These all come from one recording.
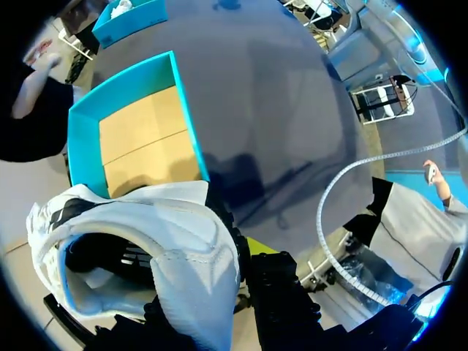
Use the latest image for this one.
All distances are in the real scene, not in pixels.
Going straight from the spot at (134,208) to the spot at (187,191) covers 45 mm.
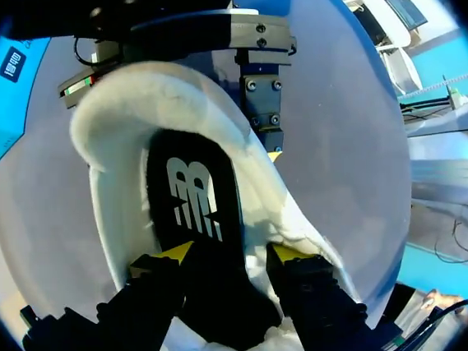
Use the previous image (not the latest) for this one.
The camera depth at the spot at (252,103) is 391 mm.
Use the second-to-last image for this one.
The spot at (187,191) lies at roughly 112 mm from the camera.
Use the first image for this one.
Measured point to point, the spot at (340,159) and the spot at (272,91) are 327 mm apart.
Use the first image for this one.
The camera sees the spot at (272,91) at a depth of 399 mm.
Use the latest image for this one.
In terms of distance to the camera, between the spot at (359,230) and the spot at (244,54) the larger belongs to the spot at (359,230).
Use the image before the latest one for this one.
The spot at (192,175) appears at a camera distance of 369 mm.
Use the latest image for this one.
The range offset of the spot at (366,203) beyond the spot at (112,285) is 49 mm.
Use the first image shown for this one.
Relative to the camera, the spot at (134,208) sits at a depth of 73 mm.
